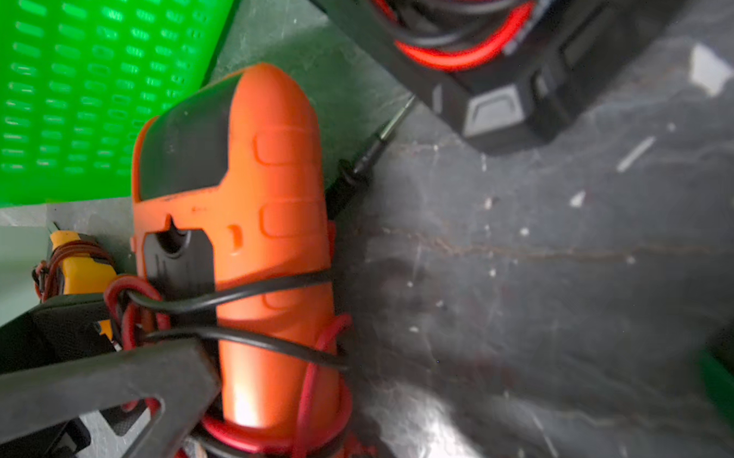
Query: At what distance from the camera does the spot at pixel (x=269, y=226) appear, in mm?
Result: That's 88 millimeters.
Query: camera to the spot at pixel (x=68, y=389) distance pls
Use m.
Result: The spot at pixel (x=68, y=389) sits about 0.073 meters away.
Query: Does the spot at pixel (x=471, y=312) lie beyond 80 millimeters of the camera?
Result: Yes.
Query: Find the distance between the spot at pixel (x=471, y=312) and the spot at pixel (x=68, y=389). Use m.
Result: roughly 0.103 meters
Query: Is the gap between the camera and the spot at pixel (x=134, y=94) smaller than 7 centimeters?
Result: No.
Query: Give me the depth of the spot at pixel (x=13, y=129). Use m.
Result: Looks like 0.136 meters.
